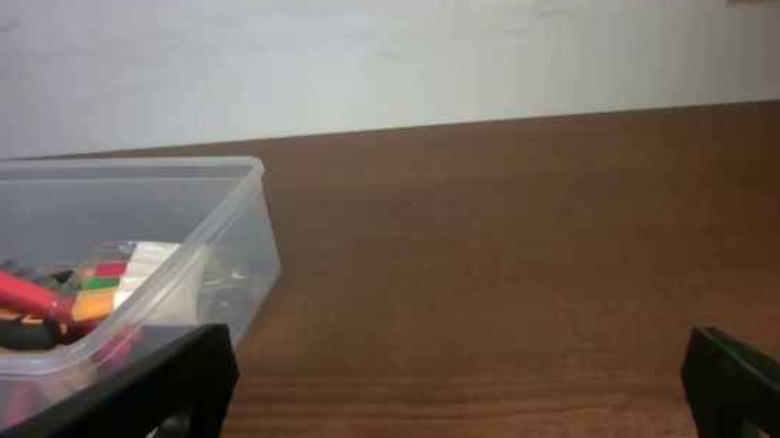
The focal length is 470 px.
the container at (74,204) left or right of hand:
Left
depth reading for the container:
39.6 centimeters
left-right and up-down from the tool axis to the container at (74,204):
32.6 centimeters left and 11.5 centimeters down
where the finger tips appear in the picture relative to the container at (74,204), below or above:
Below
